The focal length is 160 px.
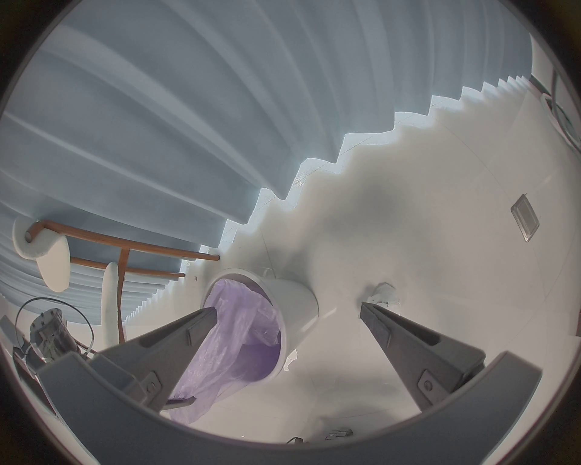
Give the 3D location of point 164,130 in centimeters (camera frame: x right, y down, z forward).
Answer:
(-29.9, -24.6, 26.7)

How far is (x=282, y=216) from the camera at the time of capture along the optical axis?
1.890ft

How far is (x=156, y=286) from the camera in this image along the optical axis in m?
0.791

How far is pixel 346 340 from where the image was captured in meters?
0.364

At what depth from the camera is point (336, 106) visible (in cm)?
36.3

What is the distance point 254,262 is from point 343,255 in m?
0.326

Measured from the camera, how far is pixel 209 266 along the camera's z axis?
2.334ft

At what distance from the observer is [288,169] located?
1.654 ft

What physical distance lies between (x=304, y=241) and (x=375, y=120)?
45.8 cm

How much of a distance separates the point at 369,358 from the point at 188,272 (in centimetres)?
93.1

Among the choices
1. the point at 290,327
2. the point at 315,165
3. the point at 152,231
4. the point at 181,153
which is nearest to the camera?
the point at 290,327

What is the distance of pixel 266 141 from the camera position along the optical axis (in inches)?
15.52

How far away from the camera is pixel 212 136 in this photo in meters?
0.276

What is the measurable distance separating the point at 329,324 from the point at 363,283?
0.152 meters

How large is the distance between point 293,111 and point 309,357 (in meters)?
0.692

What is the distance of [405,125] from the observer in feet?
1.380

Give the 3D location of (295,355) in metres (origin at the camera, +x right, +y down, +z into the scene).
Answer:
(0.018, 0.383, 0.417)

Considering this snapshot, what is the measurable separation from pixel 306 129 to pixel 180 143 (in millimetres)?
341

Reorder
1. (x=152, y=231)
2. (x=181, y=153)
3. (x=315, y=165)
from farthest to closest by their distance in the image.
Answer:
(x=315, y=165), (x=152, y=231), (x=181, y=153)

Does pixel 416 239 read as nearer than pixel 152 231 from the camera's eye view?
Yes

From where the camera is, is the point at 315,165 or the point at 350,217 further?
the point at 315,165

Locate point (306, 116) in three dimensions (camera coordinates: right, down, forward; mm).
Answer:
(43, -302, 346)

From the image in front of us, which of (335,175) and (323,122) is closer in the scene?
(323,122)
